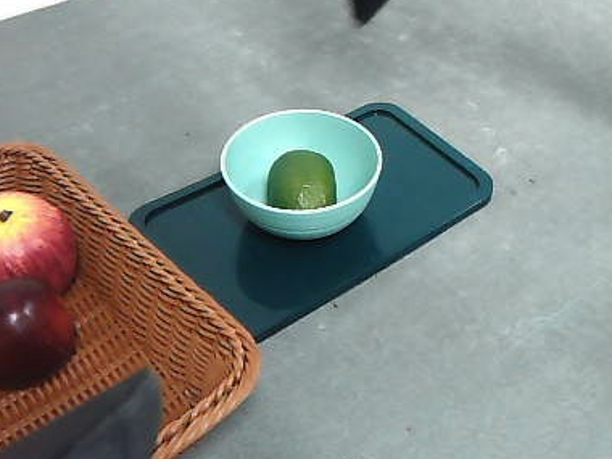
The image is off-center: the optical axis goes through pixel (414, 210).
Input: xyz of the olive-green avocado relative to the camera, in centimetres, axes x right, y down, z forward.
Output: (-8.6, -2.3, 55.2)
